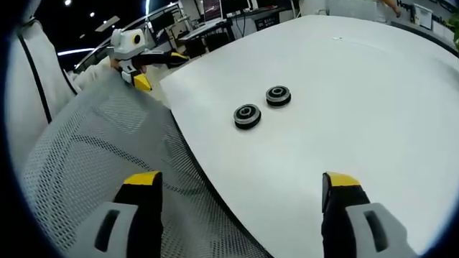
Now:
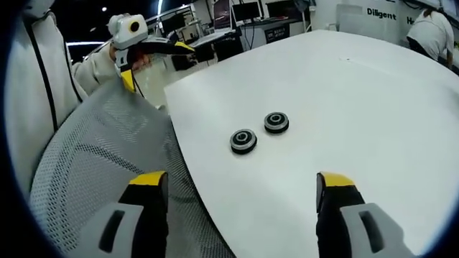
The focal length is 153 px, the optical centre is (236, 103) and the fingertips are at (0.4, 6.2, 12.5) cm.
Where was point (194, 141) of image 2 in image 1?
[195, 123]
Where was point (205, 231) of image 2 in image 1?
[215, 220]
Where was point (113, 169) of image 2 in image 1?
[111, 160]
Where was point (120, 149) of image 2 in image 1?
[118, 139]
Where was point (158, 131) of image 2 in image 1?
[158, 122]
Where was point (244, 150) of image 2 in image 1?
[248, 124]
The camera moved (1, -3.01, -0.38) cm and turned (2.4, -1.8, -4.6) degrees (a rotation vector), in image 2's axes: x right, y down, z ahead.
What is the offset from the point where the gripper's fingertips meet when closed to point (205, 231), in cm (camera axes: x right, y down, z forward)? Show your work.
Match in image 1: (215, 220)
Lens distortion: too large to triangulate
Estimated depth ≈ 15.0 cm
Right of the camera ≈ -4.2 cm
Down from the camera ≈ 17.4 cm
From the fingertips = (right, down, depth) − fingertips = (-4.2, 17.4, 15.0) − (0.4, 6.2, 12.5) = (-4.6, 11.2, 2.5) cm
Between the fingers? no
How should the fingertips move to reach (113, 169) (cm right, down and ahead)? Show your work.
Match in image 1: (111, 160)
Lens distortion: too large to triangulate
Estimated depth ≈ 13.9 cm
Right of the camera ≈ -16.6 cm
Down from the camera ≈ 8.9 cm
From the fingertips = (right, down, depth) − fingertips = (-16.6, 8.9, 13.9) − (0.4, 6.2, 12.5) = (-17.0, 2.7, 1.4) cm
Between the fingers? no
